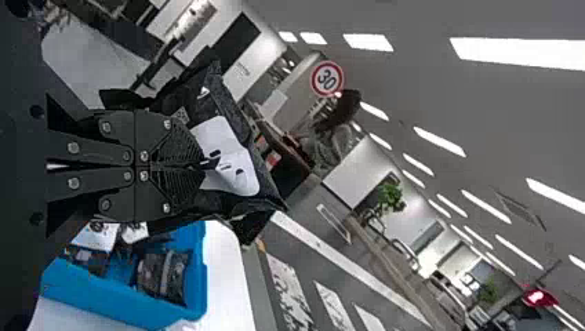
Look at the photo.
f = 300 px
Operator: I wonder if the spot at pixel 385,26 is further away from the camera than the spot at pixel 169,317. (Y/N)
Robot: Y.
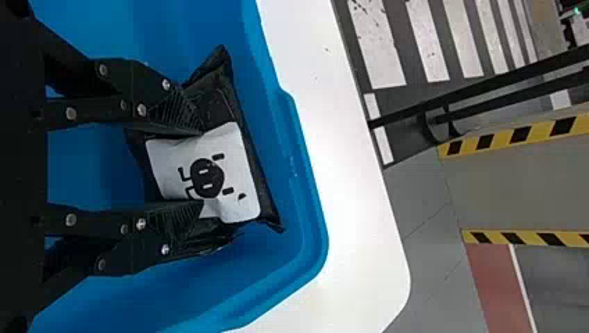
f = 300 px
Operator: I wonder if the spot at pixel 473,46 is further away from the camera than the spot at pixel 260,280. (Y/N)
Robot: Y.
